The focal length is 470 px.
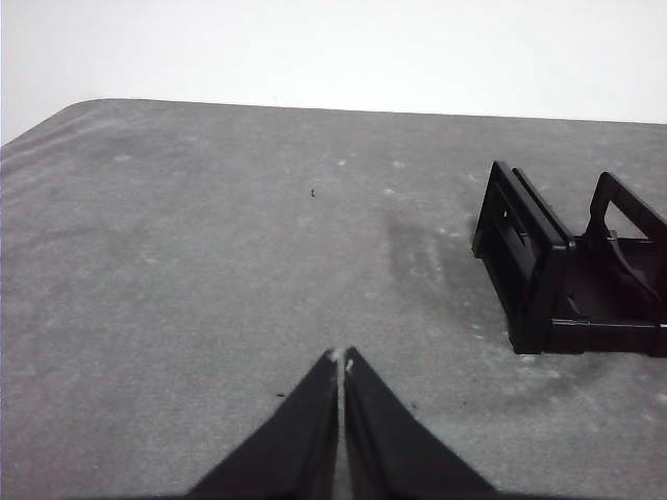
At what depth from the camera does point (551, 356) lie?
0.29m

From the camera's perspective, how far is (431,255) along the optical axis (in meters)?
0.38

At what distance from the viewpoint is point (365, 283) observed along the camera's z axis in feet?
1.13

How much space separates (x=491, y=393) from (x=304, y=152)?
1.219ft

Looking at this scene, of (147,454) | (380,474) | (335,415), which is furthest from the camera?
(147,454)

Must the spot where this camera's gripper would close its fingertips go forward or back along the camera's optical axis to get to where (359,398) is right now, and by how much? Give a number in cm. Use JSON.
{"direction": "back", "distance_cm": 2.9}

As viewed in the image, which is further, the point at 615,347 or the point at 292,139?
the point at 292,139

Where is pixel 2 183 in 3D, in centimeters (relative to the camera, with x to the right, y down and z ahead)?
(-32.2, -6.4, 45.1)

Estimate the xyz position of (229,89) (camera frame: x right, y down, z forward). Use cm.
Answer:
(-16.2, -23.4, 68.7)

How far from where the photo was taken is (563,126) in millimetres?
676

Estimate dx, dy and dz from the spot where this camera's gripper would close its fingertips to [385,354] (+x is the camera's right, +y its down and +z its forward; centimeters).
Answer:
(2.5, 3.3, 16.3)

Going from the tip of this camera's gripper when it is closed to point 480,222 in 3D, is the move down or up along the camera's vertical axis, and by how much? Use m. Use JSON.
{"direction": "up", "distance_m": 0.052}

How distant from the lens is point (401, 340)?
0.30 metres

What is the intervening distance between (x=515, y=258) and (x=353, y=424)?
0.24m

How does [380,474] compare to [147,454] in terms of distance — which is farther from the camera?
[147,454]

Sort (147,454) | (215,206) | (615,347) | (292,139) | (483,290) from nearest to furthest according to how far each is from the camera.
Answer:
(147,454) → (615,347) → (483,290) → (215,206) → (292,139)

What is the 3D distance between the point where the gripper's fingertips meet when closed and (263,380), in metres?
0.15

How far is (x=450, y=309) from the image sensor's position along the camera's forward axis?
0.33 metres

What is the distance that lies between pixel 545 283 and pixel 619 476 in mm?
100

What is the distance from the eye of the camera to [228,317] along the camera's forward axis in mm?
308

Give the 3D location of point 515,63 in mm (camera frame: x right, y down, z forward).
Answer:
(242, -262, 664)

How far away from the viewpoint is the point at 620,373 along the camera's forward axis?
0.28 meters

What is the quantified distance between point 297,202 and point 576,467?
30.6 centimetres

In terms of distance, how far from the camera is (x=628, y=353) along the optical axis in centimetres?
29.7

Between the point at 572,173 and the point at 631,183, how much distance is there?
0.196 feet

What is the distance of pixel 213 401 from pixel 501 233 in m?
0.22

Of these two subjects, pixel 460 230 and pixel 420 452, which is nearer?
pixel 420 452
